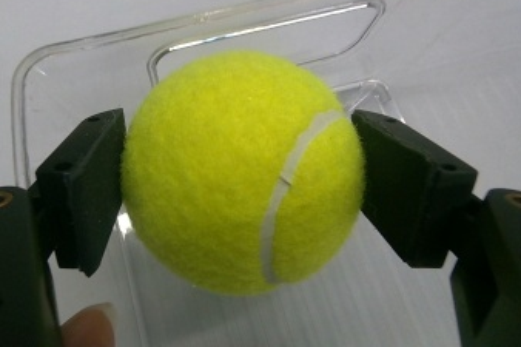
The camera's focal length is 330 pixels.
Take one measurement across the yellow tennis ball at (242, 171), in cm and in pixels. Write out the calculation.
Physical size ≈ 6.6 cm
Endpoints: (129, 210), (356, 134)
Size in the image = √((356 - 129)² + (210 - 134)²) = 239 px
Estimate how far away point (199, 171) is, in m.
0.079
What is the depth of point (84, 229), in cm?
7.7
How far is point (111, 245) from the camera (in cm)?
14.0
